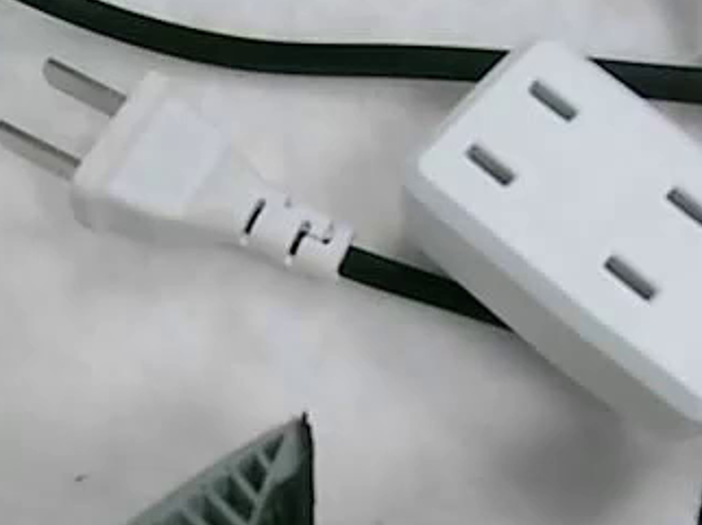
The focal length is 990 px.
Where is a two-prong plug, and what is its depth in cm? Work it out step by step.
Pixel: (164, 162)
Opposite edges: (137, 235), (221, 133)
Apparent size = sqrt((221 - 137)**2 + (235 - 133)**2) = 132 px
Actual size ~ 1.8 cm
Depth = focal length * actual size / apparent size = 990 * 1.8 / 132 = 13.5 cm
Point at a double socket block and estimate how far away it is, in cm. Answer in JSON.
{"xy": [613, 232], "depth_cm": 11.0}
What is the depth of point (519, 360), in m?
0.131
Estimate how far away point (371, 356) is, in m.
0.133
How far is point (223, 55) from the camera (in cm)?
13.6
